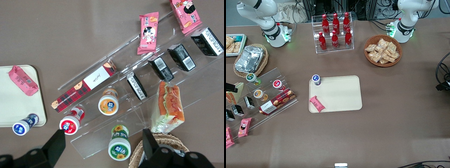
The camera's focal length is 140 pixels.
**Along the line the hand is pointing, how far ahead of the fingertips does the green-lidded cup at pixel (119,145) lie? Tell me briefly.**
154 millimeters in the pointing direction.

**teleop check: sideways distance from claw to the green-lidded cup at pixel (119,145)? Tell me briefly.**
Roughly 24 millimeters to the right for the green-lidded cup at pixel (119,145).

